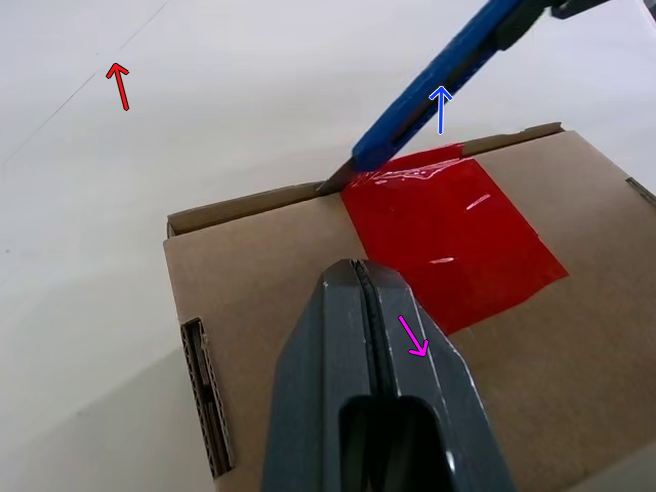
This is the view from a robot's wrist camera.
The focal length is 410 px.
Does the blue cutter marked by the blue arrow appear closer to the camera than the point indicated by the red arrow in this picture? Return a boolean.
True

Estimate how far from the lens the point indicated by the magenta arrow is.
About 62 millimeters.

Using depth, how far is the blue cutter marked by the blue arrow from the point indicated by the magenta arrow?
About 80 millimeters.

